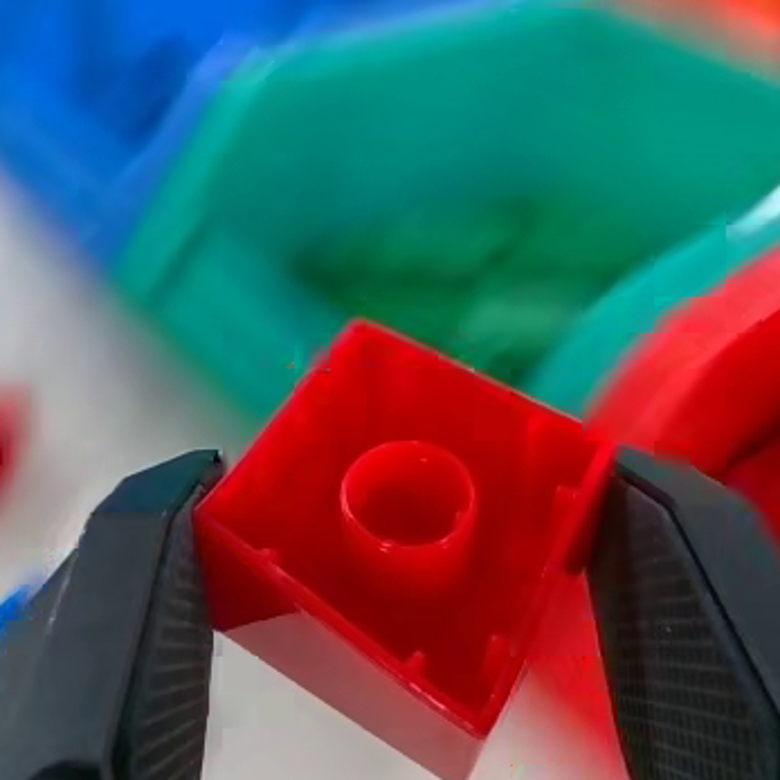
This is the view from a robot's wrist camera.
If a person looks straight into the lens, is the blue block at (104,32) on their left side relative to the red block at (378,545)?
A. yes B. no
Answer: B
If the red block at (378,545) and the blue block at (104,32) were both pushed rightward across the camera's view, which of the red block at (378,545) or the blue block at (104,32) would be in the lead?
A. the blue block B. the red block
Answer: B
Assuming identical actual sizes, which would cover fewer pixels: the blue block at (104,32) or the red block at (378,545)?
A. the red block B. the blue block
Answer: B
